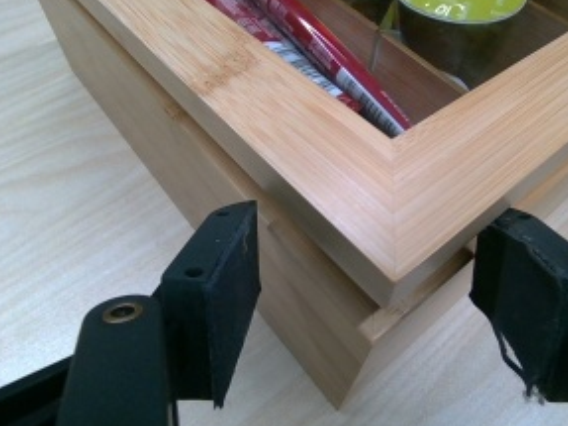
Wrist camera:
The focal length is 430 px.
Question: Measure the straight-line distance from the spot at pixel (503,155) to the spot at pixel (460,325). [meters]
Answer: Looks like 0.104 meters.

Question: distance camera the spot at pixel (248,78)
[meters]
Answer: The camera is 0.098 meters from the spot at pixel (248,78).

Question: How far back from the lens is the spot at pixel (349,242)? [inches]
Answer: It's about 2.9 inches away.

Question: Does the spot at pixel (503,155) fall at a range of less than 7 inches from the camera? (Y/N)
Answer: Y

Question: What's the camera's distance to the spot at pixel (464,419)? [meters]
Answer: The camera is 0.147 meters from the spot at pixel (464,419).

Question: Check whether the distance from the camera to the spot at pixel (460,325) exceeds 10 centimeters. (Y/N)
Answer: Y

